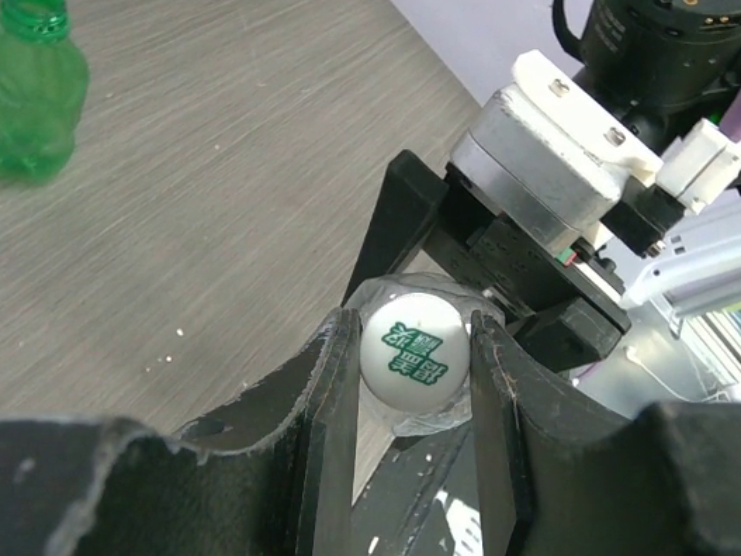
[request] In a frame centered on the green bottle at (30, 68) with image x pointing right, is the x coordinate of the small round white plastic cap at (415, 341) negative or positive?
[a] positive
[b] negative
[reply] a
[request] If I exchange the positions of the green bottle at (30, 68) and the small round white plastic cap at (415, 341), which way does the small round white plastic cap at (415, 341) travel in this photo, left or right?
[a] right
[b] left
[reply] b
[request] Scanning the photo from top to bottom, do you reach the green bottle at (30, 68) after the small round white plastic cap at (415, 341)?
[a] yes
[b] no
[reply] b
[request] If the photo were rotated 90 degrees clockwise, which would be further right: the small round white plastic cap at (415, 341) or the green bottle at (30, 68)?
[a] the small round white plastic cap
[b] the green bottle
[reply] b
